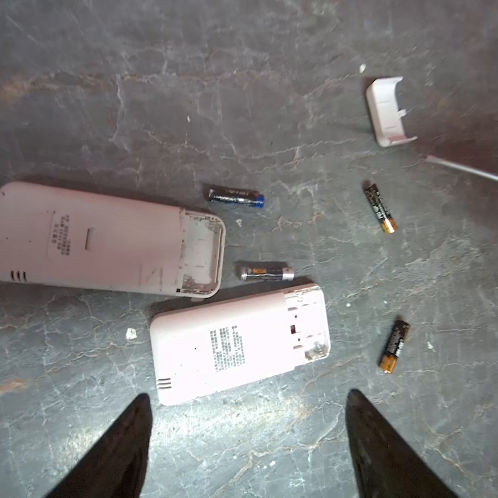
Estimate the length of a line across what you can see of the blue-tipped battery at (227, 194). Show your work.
Actual size ≈ 4.2 cm
Opposite edges: (207, 192), (264, 200)
Apparent size = sqrt((264 - 207)^2 + (200 - 192)^2) = 58 px
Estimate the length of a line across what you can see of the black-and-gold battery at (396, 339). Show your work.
Actual size ≈ 4.3 cm
Opposite edges: (385, 371), (403, 321)
Apparent size = sqrt((403 - 385)^2 + (371 - 321)^2) = 53 px
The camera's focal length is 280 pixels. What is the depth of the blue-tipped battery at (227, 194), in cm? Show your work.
Distance from the camera = focal length * actual size / apparent size = 280 * 4.2 / 58 = 20.3 cm
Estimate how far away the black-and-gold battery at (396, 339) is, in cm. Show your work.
Distance from the camera = focal length * actual size / apparent size = 280 * 4.3 / 53 = 22.7 cm
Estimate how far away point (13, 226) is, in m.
0.157
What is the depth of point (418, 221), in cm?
26.4
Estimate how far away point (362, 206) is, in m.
0.247
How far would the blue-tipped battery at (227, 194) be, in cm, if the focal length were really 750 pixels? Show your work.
Distance from the camera = focal length * actual size / apparent size = 750 * 4.2 / 58 = 54.3 cm
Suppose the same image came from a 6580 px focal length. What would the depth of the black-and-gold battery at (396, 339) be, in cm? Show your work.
Distance from the camera = focal length * actual size / apparent size = 6580 * 4.3 / 53 = 533.8 cm
